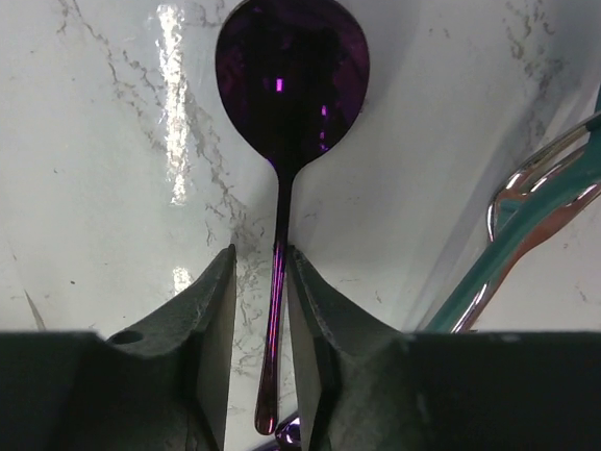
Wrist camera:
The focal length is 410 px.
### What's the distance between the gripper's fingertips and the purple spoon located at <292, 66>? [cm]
Distance is 7.1 centimetres.

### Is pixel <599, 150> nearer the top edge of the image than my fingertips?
Yes.

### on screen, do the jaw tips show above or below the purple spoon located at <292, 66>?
The jaw tips appear below the purple spoon located at <292, 66> in the picture.

